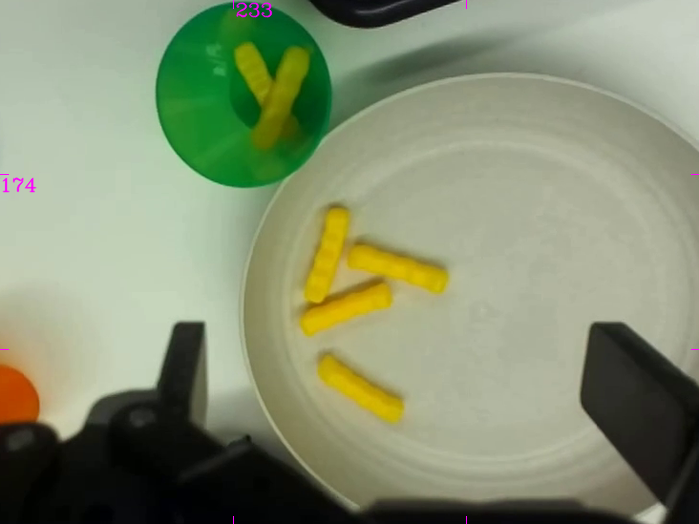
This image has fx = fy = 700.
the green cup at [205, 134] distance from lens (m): 0.336
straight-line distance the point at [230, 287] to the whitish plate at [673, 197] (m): 0.233
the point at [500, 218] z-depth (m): 0.376
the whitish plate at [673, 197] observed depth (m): 0.362
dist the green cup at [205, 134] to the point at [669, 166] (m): 0.221
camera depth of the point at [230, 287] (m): 0.405
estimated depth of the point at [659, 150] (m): 0.351
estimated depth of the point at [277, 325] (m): 0.389
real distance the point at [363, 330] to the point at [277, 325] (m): 0.049
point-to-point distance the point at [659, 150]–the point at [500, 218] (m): 0.077
